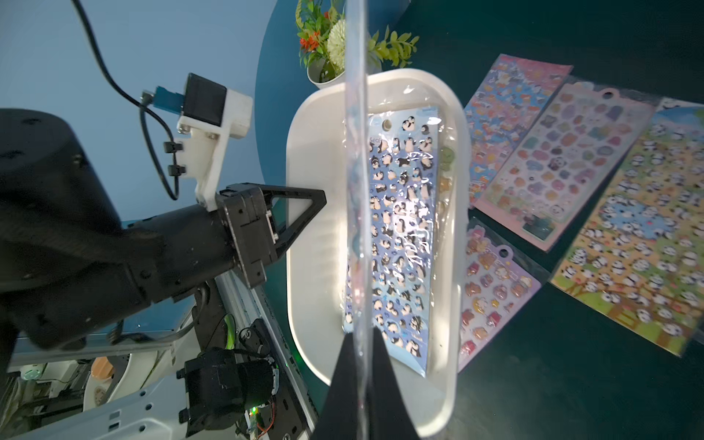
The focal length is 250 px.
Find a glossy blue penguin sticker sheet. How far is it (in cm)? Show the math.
Location: (404, 158)
Opposite edges: (393, 357), (405, 110)
Apparent size = √((405 - 393)² + (357 - 110)²) = 247 px
Physical size ≈ 19.4 cm
Depth = focal length × physical size / apparent size = 250 × 19.4 / 247 = 19.6 cm
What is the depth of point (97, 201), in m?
0.128
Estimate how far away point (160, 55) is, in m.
0.390
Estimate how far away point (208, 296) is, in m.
0.598
